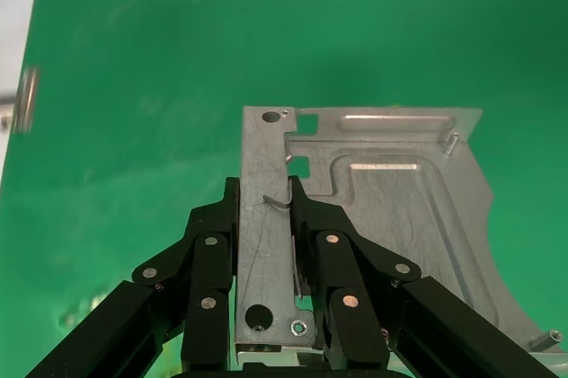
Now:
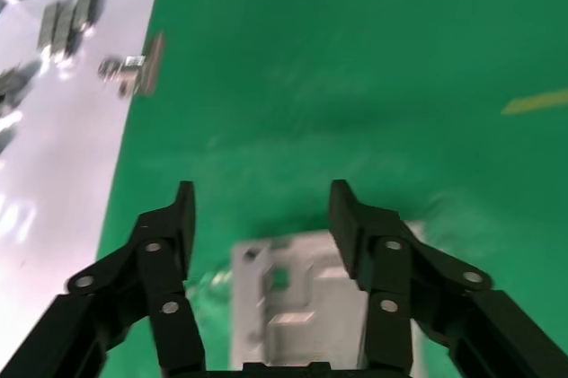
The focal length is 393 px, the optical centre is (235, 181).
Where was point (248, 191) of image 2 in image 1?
[120, 220]
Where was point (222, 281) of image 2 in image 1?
hidden
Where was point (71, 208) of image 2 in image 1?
out of view
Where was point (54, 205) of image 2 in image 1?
out of view
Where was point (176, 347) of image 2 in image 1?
on the gripper
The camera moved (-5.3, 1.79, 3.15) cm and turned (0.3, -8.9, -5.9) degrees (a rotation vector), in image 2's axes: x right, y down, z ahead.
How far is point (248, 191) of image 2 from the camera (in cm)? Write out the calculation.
Same point in image 1: (120, 220)
Lens distortion: small
Corrected for the turn = (120, 220) rotated by (-0.3, 8.9, 5.9) degrees = (180, 212)
Parallax in x = 180 - 248 = -68 px
Pixels from centre = 180 - 235 = -55 px
Depth = (focal length * move right - pixels from centre * move ahead) / parallax = (393 * (-5.3) - (-55) * 3.15) / (-68) = (-2082.9 - (-173.25)) / (-68) = -1909.65 / (-68) = 28.1 cm
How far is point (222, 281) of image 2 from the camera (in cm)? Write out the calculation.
Same point in image 1: hidden, so can't triangulate
Estimated depth ~ 25.7 cm
